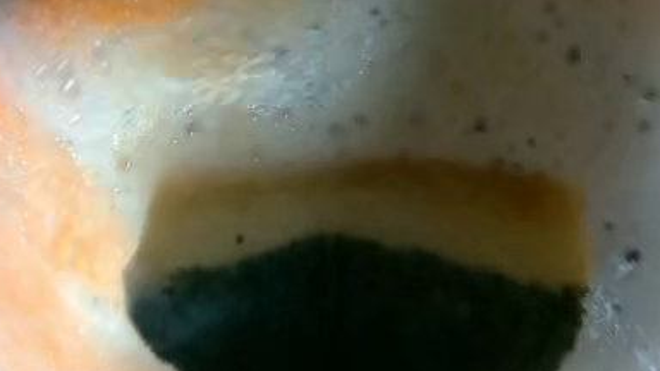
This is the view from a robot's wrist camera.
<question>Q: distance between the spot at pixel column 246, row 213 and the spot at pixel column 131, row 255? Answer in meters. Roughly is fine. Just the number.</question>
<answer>0.02</answer>
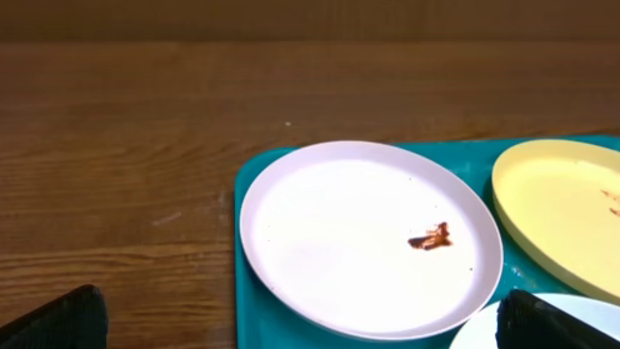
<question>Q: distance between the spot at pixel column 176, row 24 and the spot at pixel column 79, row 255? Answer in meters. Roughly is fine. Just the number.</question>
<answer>0.39</answer>
